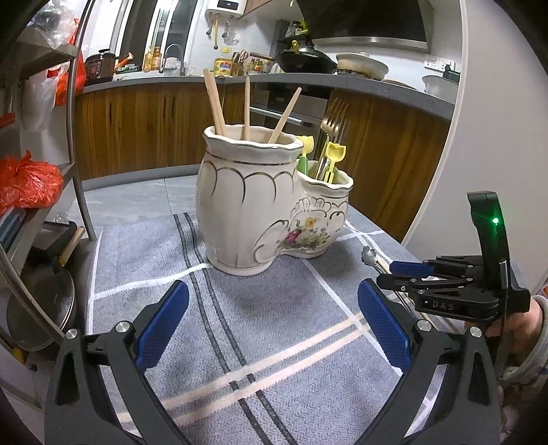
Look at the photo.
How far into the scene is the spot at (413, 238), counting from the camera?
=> 0.342 meters
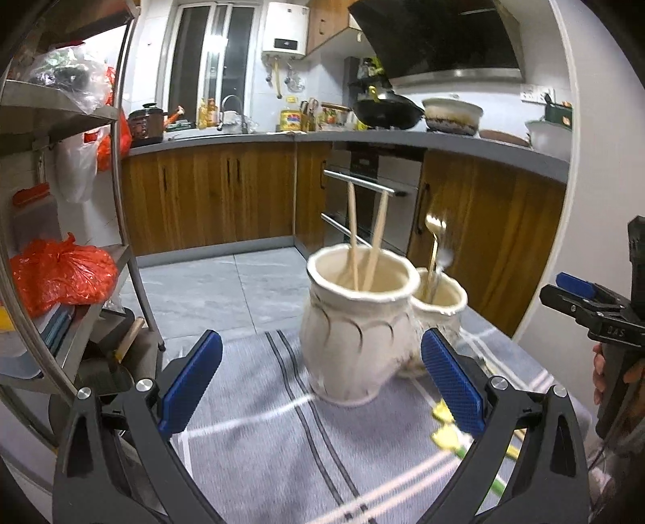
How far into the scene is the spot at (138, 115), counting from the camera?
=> 1.006 meters
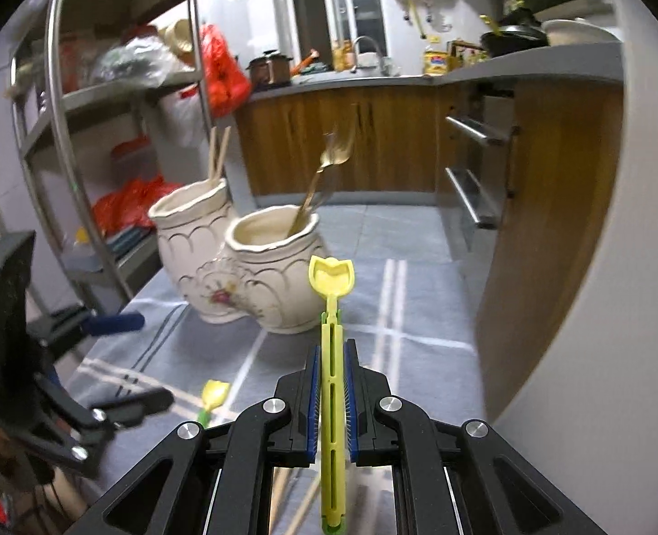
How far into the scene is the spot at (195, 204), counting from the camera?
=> 0.208 meters
